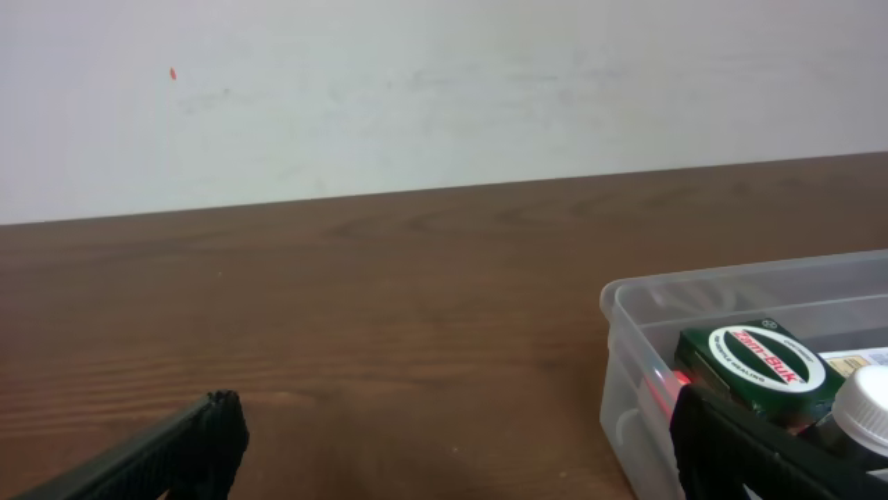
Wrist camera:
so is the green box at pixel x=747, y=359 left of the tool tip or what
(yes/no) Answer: No.
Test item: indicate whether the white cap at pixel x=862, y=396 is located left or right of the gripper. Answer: Right.
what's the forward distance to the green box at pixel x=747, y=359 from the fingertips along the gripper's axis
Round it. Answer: ~12 cm.
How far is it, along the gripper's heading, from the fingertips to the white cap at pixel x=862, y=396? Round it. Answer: ~5 cm.
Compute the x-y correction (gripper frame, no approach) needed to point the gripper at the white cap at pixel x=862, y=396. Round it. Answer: 15 cm right, 5 cm down.
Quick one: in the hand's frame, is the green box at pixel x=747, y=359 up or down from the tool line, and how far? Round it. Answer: 9 cm down.
